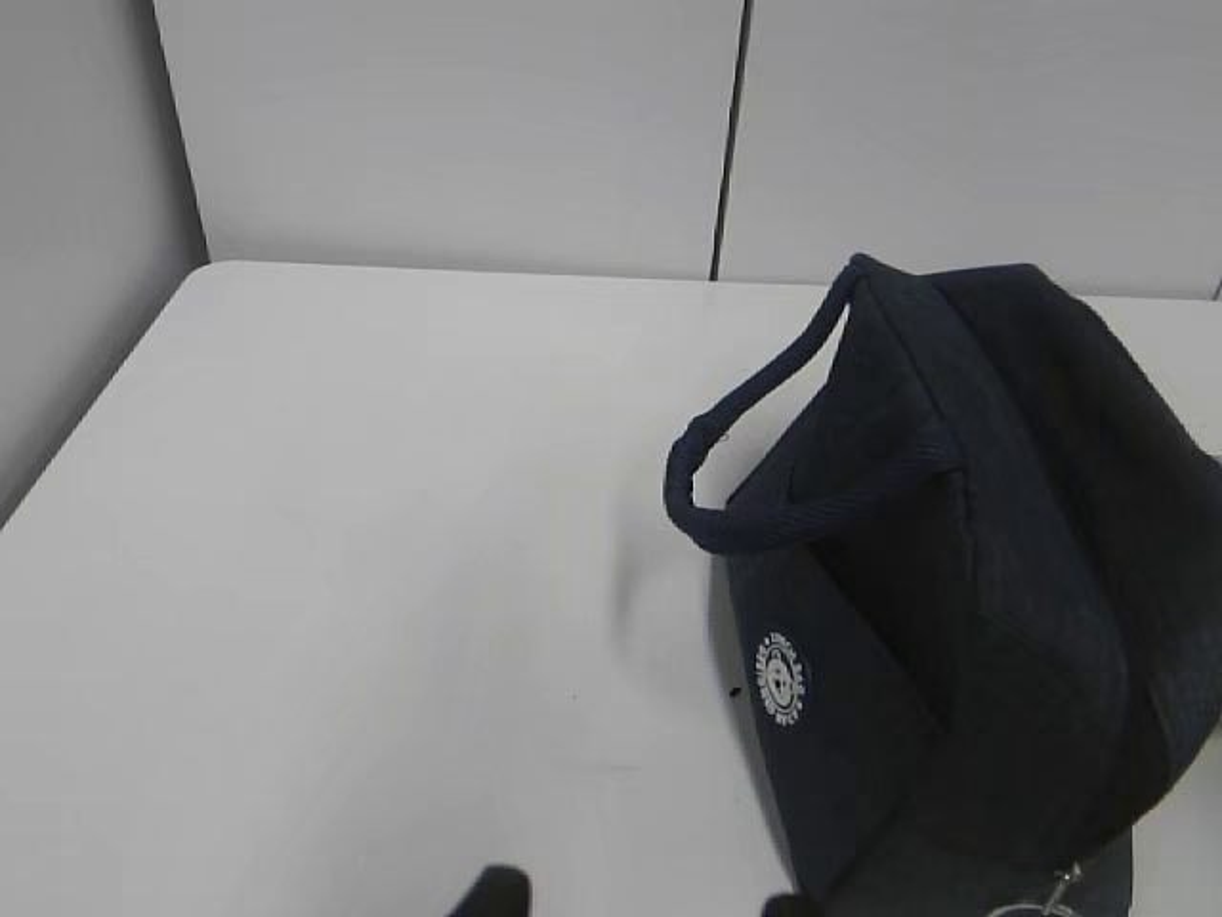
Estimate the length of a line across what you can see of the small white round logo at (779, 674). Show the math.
Actual span ≈ 3.6 cm
Edges: (771, 633), (789, 724)
Span in pixels = √((789 - 771)² + (724 - 633)²) = 93 px
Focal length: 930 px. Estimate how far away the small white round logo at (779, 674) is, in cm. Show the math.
Distance from the camera = focal length · actual span / span in pixels = 930 · 3.6 / 93 = 36.0 cm
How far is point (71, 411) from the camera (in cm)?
56.0
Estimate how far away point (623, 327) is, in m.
0.589
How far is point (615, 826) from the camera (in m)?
0.369
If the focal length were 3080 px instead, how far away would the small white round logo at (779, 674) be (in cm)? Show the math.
Distance from the camera = focal length · actual span / span in pixels = 3080 · 3.6 / 93 = 119.2 cm
